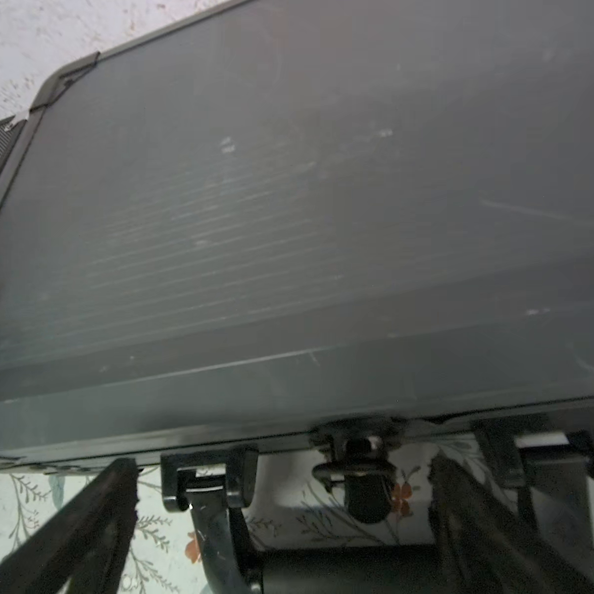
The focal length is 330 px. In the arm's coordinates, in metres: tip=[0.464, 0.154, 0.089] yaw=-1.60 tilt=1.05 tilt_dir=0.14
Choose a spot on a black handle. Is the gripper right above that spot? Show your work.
Black handle: pixel (327, 570)
Going straight down, the gripper lands at: (329, 494)
Error right in the image ≈ 0.001 m
Error up in the image ≈ -0.024 m
Image right, in the arm's axes = (cos(yaw), sin(yaw)) = (cos(-1.60), sin(-1.60)) = (-0.029, -1.000)
Image up, in the arm's axes = (-sin(yaw), cos(yaw)) = (1.000, -0.029)
Move = error right × image right + error up × image up = 0.001 × (-0.029, -1.000) + (-0.024) × (1.000, -0.029) = (-0.024, 0.000) m
Goal = tip + move = (0.464, 0.154) + (-0.024, 0.000) = (0.440, 0.154) m
Distance to move = √((-0.024)² + 0.000²) = 0.024 m
Lined up (within 0.02 m)? 0.024 ≥ 0.02, so no
